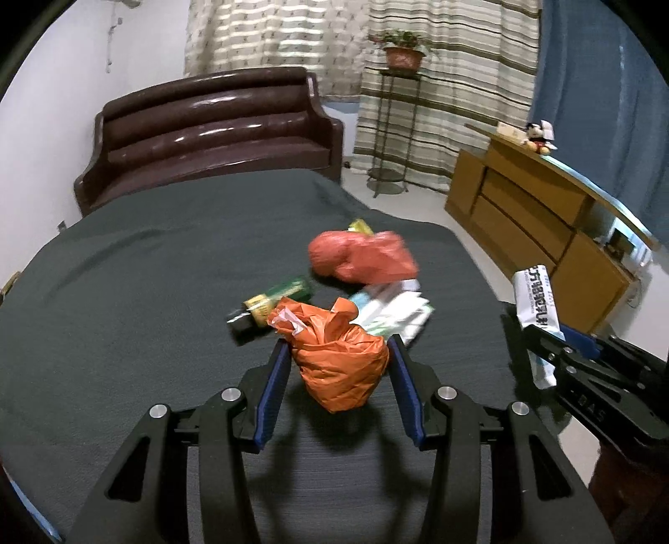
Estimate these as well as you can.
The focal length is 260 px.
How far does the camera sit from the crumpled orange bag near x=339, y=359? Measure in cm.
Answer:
approximately 9.6cm
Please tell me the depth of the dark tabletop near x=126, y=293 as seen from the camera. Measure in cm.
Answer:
approximately 19.0cm
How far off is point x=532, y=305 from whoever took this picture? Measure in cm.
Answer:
approximately 15.5cm
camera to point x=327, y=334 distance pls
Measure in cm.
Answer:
approximately 10.3cm
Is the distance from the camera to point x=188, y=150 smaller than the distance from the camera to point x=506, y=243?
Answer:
no
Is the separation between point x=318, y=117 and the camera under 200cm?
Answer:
yes
